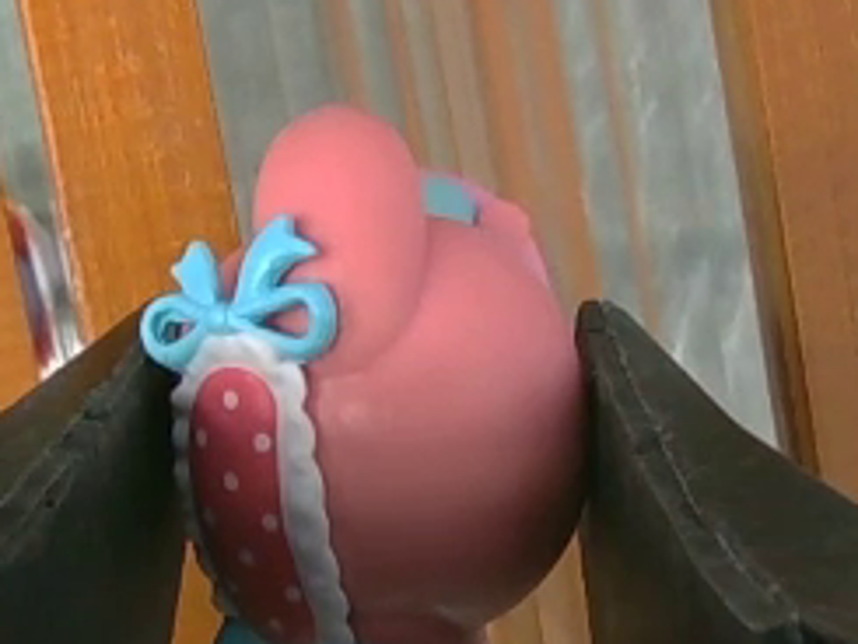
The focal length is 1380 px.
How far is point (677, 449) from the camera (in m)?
0.100
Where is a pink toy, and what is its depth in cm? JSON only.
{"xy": [379, 400], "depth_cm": 12.5}
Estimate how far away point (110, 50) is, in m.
0.156
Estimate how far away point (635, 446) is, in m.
0.102
